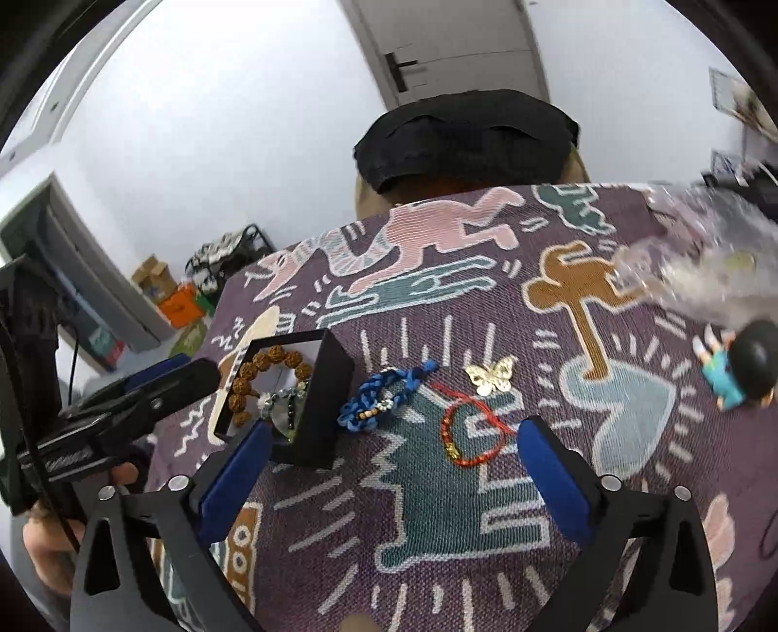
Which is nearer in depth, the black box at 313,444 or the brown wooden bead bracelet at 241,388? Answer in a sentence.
It looks like the black box is nearer.
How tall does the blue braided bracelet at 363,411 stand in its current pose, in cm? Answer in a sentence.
I'd say 2.6 cm.
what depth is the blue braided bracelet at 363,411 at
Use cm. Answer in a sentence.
It's roughly 24.2 cm from the lens.
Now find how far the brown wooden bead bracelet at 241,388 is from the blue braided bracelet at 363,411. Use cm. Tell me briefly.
Best guess: 12.3 cm.
